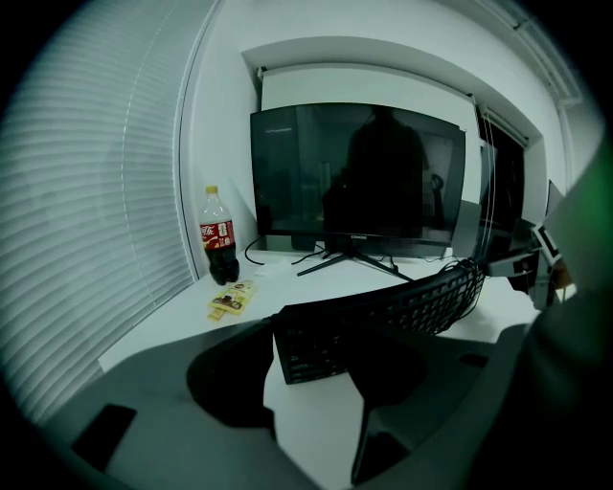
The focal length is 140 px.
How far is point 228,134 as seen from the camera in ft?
1.55

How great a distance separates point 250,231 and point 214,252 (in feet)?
1.45

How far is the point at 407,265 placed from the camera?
1.486 ft

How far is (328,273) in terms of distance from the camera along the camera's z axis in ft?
1.39

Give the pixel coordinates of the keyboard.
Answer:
(383, 311)

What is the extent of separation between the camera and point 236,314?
10.29 inches

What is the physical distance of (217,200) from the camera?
316 millimetres

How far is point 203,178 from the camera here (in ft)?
1.30

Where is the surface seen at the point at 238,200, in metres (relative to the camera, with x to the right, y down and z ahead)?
(-0.315, -0.213, 0.617)

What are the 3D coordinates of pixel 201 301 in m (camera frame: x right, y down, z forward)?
(-0.248, 0.132, 0.287)

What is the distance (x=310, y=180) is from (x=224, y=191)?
374 millimetres

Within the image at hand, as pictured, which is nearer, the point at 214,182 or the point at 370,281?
the point at 370,281

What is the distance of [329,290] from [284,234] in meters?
0.21

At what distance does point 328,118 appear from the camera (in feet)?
0.95

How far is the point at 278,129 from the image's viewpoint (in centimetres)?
32.3

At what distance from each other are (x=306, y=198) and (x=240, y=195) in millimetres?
414

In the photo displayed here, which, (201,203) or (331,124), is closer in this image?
(331,124)

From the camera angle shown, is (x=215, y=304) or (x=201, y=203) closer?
(x=215, y=304)
